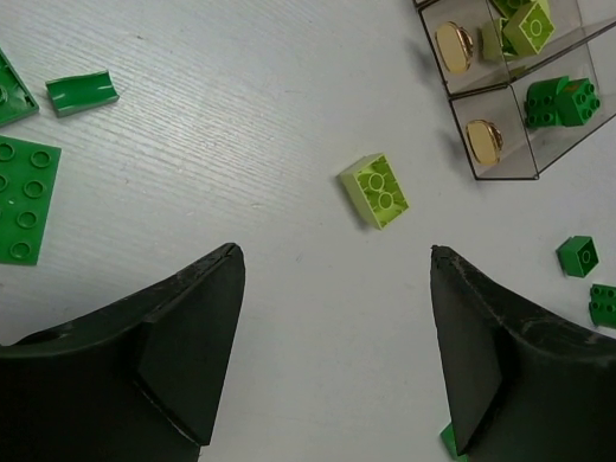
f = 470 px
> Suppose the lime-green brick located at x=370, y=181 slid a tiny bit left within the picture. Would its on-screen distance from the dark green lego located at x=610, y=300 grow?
Yes.
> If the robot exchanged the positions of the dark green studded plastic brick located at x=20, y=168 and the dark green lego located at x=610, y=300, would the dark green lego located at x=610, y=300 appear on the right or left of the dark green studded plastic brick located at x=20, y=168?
Left.
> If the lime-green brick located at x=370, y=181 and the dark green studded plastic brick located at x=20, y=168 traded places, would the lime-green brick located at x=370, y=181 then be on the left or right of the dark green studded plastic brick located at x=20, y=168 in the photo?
Left.
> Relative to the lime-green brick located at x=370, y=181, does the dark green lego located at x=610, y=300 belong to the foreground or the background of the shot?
The background.
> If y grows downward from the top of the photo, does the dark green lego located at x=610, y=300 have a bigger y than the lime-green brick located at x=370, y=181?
Yes.
